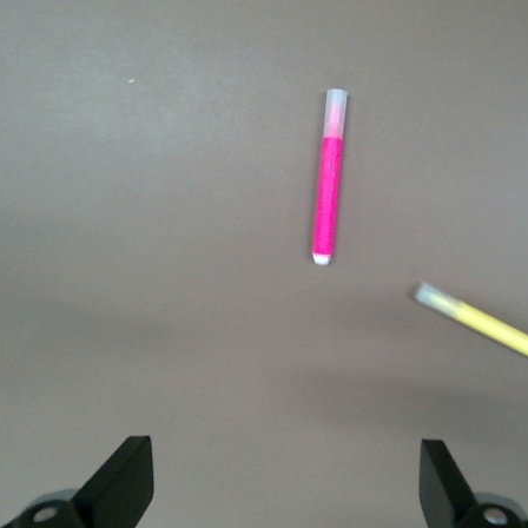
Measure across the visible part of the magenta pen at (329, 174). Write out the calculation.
True span ≈ 13.7 cm
Opposite edges: (321, 264), (337, 88)
Apparent span = sqrt((337 - 321)^2 + (264 - 88)^2) = 177 px
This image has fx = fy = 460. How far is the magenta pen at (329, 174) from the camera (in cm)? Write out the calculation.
Depth = focal length * true span / apparent span = 460 * 13.7 / 177 = 35.6 cm
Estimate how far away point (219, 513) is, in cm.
42.1
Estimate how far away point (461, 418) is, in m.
0.403
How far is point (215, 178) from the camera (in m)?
0.364
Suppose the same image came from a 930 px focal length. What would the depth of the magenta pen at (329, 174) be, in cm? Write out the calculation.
Depth = focal length * true span / apparent span = 930 * 13.7 / 177 = 72.0 cm
